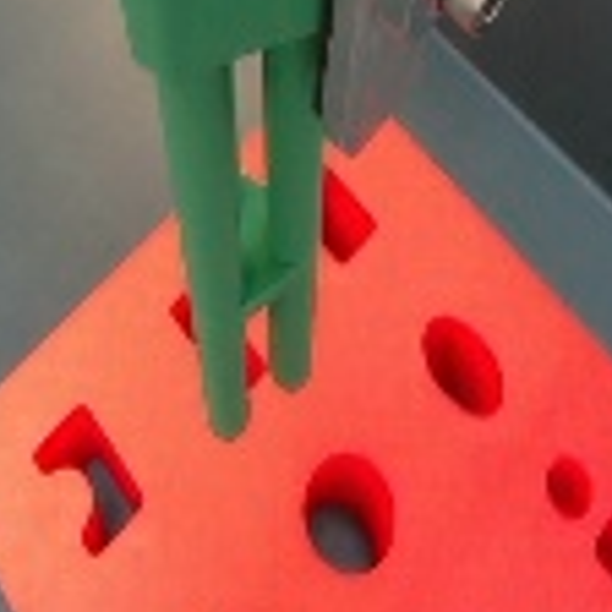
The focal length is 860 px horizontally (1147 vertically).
**Question:** Estimate depth: the surface at (128, 112).
**Answer:** 45.3 centimeters

**Question:** Estimate depth: the surface at (232, 428).
**Answer:** 22.3 centimeters

**Question:** Estimate depth: the surface at (281, 259).
**Answer:** 19.7 centimeters

**Question:** Estimate depth: the surface at (24, 199).
**Answer:** 43.0 centimeters

**Question:** Estimate depth: the surface at (499, 543).
**Answer:** 34.7 centimeters

**Question:** Estimate depth: the surface at (543, 341).
**Answer:** 37.6 centimeters

